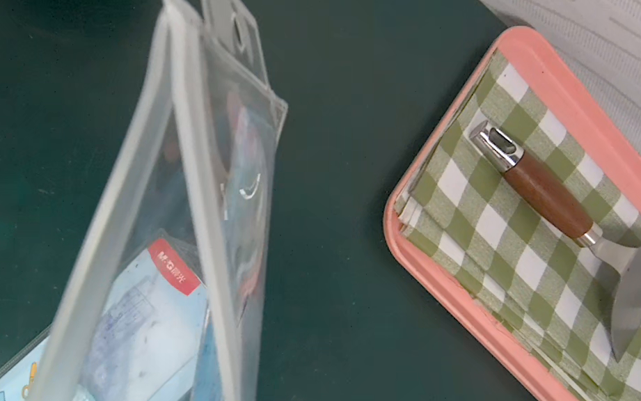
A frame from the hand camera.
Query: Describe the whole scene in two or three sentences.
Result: A clear plastic pouch with whitish edges stands open on a dark green surface, with a light blue package with a red label seen through it. To the right, a pink tray holds a folded green and white checkered cloth. A metal utensil with a brown handle rests on the cloth.
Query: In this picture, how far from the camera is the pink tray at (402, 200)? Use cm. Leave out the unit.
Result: 36.6
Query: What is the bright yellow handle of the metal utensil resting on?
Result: The handle is brown, not yellow; it rests on a checkered cloth.
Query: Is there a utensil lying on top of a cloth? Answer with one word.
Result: Yes
